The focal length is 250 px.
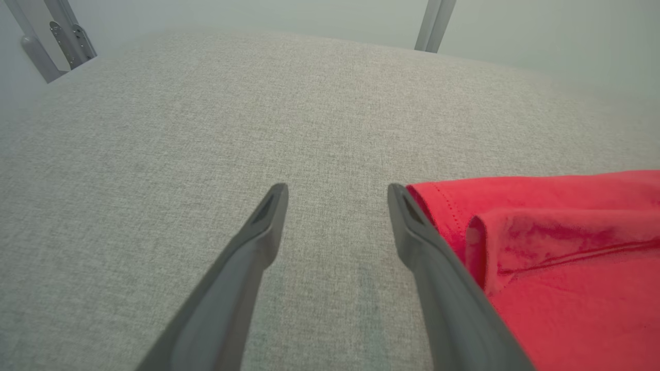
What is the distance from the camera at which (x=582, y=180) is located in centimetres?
16.4

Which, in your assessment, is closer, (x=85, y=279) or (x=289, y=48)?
(x=85, y=279)

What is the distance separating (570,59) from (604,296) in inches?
33.40

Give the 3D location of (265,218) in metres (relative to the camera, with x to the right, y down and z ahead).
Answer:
(-0.022, 0.015, 0.084)

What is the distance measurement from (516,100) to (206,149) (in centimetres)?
32.1

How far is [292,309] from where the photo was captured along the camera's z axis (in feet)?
0.41

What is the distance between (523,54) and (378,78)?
2.186 ft

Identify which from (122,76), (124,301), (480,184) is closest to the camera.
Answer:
(124,301)

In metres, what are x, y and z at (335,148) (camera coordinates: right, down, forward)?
(0.003, -0.021, 0.196)

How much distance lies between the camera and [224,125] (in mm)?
204

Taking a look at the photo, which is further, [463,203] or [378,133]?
[378,133]

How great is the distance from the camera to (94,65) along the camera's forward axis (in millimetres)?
270

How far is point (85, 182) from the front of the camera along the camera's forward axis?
0.16 metres

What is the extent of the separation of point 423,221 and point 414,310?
0.242 ft

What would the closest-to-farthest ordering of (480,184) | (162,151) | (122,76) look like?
(480,184)
(162,151)
(122,76)

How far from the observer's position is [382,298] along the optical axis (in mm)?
132

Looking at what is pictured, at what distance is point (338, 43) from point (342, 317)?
0.36 meters

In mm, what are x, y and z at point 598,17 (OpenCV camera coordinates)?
(681, -402, 592)

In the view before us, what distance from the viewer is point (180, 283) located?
128mm

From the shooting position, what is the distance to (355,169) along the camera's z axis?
0.18 metres

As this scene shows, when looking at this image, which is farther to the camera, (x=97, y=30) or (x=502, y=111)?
(x=97, y=30)

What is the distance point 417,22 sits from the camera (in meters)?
0.65

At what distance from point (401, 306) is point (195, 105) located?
225 mm
